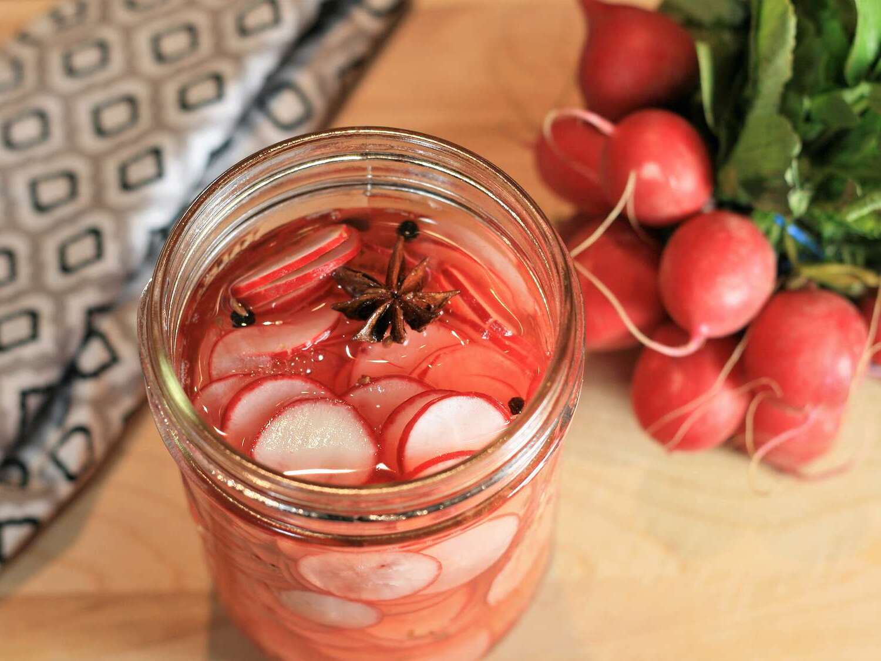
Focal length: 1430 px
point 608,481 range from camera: 38.4cm
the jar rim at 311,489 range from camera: 25.7cm
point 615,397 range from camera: 39.7cm
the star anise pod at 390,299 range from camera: 30.8cm
